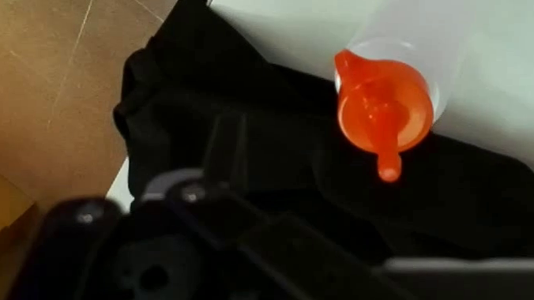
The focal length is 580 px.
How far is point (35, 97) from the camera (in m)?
2.013
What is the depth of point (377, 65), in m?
0.255
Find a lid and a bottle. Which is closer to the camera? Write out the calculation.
Lid: pixel (388, 99), depth ~ 25.0 cm
Bottle: pixel (440, 1), depth ~ 30.5 cm
Comparison: 25.0 < 30.5
Answer: lid
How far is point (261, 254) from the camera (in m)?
0.089
